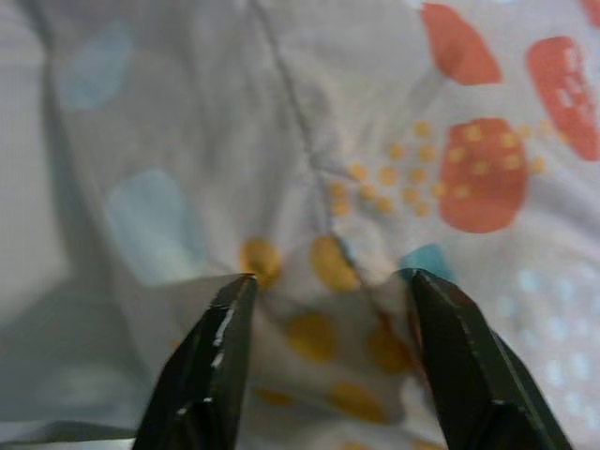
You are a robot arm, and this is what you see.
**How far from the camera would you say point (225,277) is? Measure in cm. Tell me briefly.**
11.2 cm.

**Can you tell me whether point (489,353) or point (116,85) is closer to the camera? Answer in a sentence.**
It looks like point (489,353) is nearer.

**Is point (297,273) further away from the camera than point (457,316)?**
Yes.

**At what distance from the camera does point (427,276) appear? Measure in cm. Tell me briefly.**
Looks like 10.5 cm.

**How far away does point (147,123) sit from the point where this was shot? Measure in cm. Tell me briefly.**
Approximately 11.3 cm.

